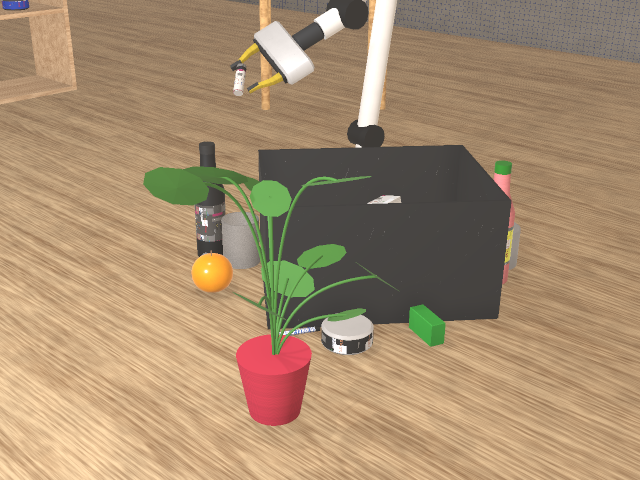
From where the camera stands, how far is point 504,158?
86.73 inches

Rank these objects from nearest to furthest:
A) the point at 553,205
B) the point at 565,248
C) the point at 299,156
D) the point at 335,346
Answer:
1. the point at 335,346
2. the point at 299,156
3. the point at 565,248
4. the point at 553,205

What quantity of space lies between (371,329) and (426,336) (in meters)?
0.094

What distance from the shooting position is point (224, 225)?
1546mm

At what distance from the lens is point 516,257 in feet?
5.187

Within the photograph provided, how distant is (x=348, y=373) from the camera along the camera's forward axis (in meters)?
1.242

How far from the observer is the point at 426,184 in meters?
1.603

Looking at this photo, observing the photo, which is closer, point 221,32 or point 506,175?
point 506,175

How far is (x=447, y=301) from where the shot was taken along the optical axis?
4.513ft

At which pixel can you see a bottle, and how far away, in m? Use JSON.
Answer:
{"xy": [209, 209], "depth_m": 1.561}

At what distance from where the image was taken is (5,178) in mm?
2025

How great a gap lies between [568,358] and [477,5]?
284.1cm

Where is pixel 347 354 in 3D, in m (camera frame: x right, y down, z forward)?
(0.044, 0.182, 1.285)

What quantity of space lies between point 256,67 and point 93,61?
0.679 m

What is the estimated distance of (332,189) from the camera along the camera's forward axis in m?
1.587

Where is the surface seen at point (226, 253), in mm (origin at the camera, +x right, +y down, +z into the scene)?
(-182, 26, 1568)

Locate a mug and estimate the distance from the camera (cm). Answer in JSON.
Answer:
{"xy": [240, 240], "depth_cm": 154.4}

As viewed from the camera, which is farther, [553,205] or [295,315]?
[553,205]

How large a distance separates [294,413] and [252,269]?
0.488 metres
